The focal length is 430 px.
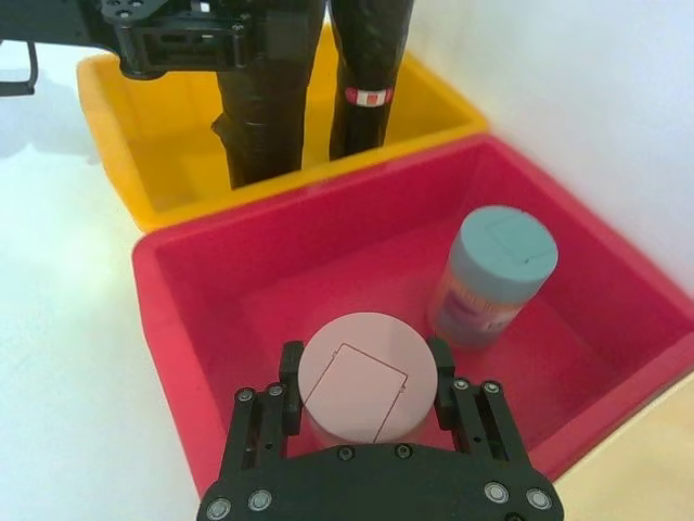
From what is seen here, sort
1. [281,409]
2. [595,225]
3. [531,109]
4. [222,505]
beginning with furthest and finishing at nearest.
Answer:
1. [531,109]
2. [595,225]
3. [281,409]
4. [222,505]

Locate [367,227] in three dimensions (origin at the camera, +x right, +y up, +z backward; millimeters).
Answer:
(12, 22, -284)

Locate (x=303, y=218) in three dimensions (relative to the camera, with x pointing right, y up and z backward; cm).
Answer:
(-2.6, 2.4, -24.5)

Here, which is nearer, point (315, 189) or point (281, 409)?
point (281, 409)

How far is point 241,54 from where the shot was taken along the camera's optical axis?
181 millimetres

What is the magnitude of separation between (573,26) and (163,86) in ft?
0.93

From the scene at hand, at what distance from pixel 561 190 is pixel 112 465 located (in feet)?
0.97

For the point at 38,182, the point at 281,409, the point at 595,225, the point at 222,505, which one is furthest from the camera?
the point at 38,182

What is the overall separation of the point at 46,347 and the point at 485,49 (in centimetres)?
33.7

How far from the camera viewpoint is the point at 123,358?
0.789 ft

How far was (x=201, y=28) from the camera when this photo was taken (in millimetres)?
167

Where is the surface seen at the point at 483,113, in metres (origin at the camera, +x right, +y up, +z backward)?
(0.099, 0.109, -0.314)

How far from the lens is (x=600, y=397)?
0.18 meters

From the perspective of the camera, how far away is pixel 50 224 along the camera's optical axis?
11.38 inches

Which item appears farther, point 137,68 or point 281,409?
point 137,68

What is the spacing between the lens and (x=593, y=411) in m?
0.17

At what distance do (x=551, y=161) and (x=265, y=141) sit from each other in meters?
0.18

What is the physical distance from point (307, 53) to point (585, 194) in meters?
0.19

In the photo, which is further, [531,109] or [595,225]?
[531,109]

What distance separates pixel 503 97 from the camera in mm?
295

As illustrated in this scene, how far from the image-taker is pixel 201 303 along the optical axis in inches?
9.89

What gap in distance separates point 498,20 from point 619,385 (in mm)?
234

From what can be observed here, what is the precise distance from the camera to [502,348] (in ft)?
0.86
